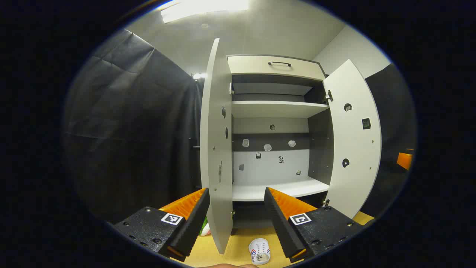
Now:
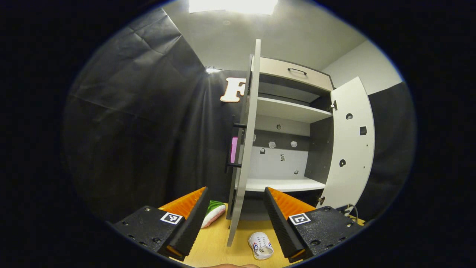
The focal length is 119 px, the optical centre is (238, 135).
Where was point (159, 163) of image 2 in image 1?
[156, 179]
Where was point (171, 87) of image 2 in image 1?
[154, 104]
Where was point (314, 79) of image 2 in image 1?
[301, 70]
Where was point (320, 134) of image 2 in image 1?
[319, 129]
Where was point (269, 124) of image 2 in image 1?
[261, 126]
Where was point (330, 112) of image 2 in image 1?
[326, 104]
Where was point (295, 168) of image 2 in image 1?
[296, 169]
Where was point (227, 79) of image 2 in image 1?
hidden
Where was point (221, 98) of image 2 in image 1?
hidden
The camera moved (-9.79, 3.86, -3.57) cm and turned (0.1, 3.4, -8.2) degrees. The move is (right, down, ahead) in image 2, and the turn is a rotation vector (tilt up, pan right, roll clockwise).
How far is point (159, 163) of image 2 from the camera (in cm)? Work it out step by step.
In image 1: (156, 179)
Lens distortion: too large to triangulate
Estimated depth ≈ 49.1 cm
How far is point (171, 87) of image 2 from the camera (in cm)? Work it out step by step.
In image 1: (154, 104)
Lens distortion: too large to triangulate
Estimated depth ≈ 54.3 cm
